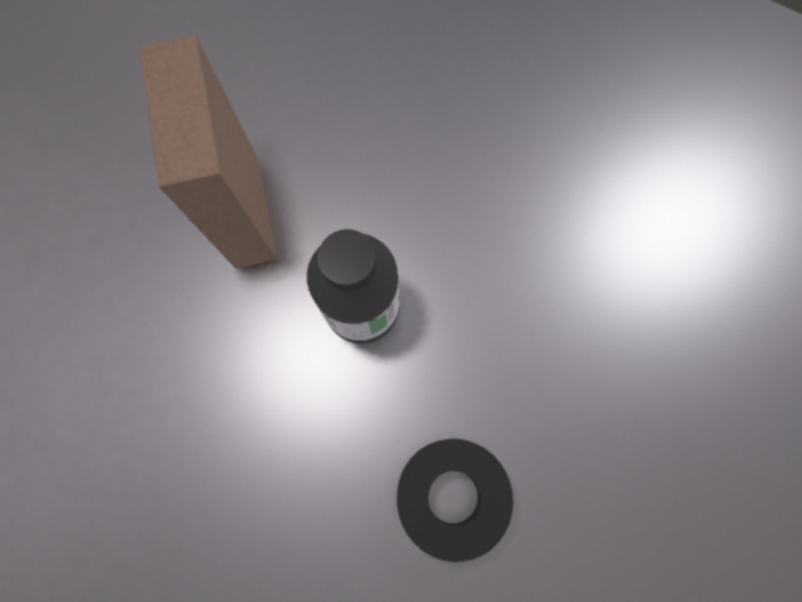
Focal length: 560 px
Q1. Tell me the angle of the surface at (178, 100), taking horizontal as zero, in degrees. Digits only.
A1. 0

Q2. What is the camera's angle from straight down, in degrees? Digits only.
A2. 15

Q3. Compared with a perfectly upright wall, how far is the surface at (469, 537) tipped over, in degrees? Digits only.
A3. 90

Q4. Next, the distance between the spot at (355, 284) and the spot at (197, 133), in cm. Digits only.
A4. 10.9

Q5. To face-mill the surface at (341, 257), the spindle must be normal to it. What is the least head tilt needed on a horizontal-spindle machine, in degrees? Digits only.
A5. 90

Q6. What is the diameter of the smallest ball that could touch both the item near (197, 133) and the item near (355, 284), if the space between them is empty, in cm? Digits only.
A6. 4.4

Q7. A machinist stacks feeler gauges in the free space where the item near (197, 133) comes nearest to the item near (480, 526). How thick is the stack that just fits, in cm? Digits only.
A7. 16.5

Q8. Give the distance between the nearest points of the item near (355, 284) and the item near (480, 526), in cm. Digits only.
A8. 7.7

